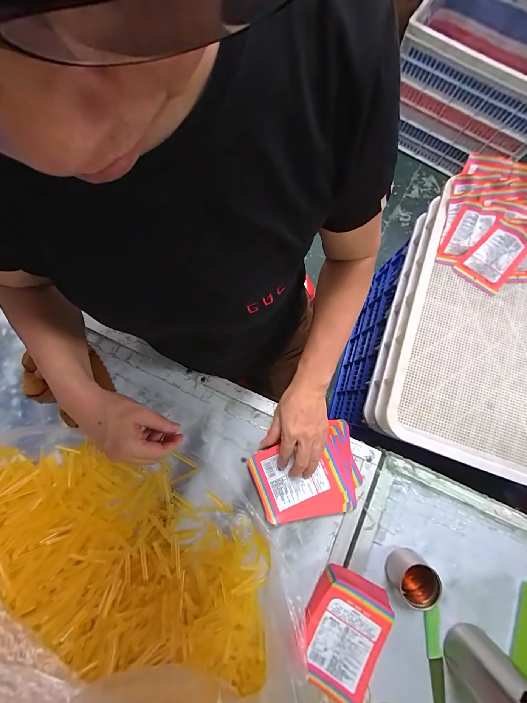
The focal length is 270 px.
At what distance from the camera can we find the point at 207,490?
1.517 ft

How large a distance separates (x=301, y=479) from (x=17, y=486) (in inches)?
18.28

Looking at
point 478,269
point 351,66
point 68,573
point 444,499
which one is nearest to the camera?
point 351,66

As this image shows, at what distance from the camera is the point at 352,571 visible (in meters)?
0.44

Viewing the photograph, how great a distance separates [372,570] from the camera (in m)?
0.45

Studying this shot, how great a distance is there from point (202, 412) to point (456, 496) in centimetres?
46.9

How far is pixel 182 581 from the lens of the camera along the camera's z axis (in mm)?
418

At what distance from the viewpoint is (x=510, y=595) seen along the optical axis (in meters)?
0.43

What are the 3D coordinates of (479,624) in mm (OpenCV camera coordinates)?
(339, 428, 428)

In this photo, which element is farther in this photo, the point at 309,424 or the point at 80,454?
the point at 80,454

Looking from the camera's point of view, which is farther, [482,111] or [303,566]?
[482,111]

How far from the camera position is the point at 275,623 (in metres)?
0.35

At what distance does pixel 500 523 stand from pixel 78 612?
0.67 meters

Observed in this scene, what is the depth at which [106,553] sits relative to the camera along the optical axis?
419 mm

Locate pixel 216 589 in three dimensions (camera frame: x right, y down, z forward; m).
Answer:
(-0.072, 0.365, 0.419)

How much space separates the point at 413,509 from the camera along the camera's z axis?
0.47m

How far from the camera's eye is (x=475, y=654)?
0.39 meters

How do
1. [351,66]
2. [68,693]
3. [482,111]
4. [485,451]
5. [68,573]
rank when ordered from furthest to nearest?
[482,111] → [485,451] → [68,573] → [68,693] → [351,66]

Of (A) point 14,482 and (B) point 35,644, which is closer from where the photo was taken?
(B) point 35,644

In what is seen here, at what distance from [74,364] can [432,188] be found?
173.8 cm

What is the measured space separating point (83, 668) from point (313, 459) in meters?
0.41

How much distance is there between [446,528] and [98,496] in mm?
583

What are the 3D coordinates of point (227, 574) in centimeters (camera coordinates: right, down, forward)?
(-5.6, 34.9, 42.6)
